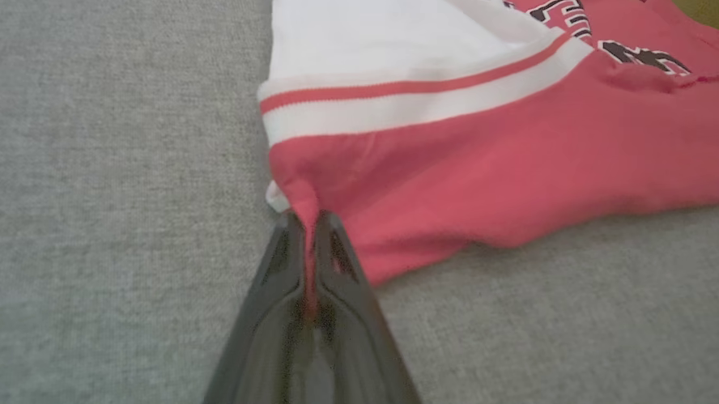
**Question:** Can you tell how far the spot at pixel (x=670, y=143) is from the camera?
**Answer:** 163 millimeters

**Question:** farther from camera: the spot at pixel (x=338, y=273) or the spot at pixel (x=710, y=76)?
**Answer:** the spot at pixel (x=710, y=76)

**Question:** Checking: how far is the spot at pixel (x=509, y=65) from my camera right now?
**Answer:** 144 millimeters

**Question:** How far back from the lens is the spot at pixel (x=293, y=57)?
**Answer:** 121 millimeters

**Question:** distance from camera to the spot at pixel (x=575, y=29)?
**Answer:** 221 millimeters

